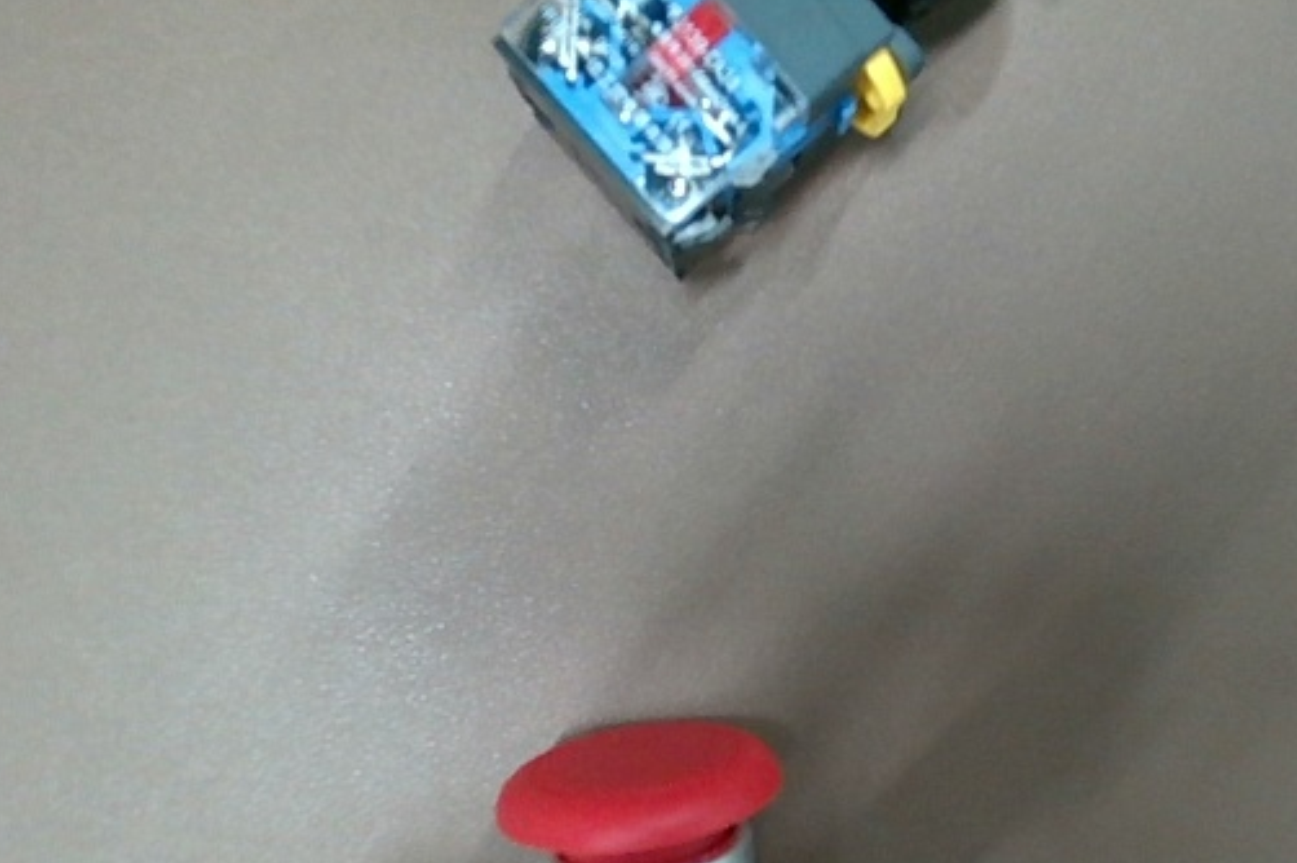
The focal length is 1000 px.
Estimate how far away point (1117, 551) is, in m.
0.160
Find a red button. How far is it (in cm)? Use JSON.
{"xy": [644, 799], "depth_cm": 13.0}
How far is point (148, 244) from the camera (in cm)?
14.6
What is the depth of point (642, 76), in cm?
12.4
